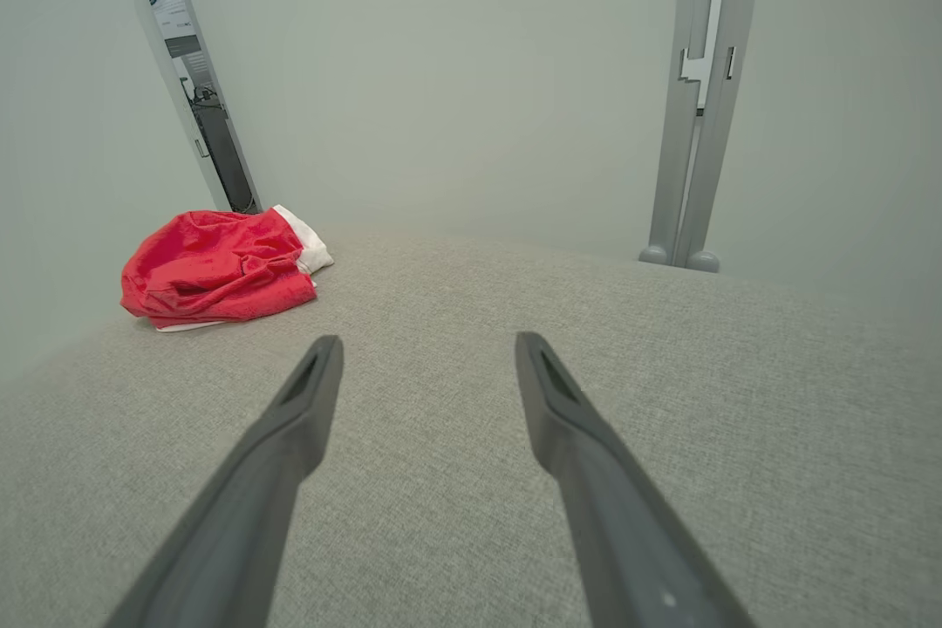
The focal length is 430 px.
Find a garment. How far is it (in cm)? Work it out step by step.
Pixel: (209, 273)
Endpoints: (122, 280), (300, 254)
Apparent size = √((300 − 122)² + (280 − 254)²) = 180 px
Physical size ≈ 16.3 cm
Depth = focal length × physical size / apparent size = 430 × 16.3 / 180 = 38.9 cm
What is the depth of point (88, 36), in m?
0.68
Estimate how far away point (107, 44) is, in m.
0.71
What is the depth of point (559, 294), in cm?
33.2
